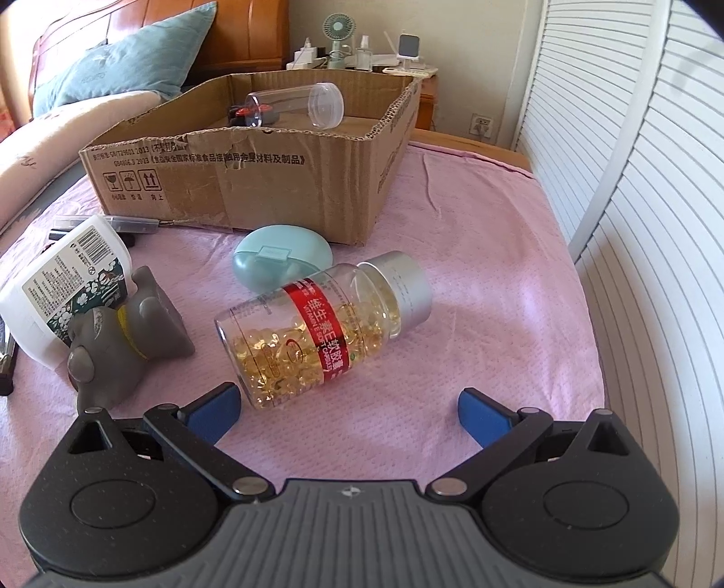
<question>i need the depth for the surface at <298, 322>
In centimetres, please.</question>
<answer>12.9 centimetres</answer>
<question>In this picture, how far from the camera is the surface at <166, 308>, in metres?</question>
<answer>0.143 metres</answer>
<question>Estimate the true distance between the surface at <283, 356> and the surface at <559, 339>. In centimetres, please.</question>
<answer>15.3 centimetres</answer>
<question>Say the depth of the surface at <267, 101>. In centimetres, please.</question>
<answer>26.9 centimetres</answer>
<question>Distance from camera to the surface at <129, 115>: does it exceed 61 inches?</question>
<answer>no</answer>
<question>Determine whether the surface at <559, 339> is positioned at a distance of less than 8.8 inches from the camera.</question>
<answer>yes</answer>
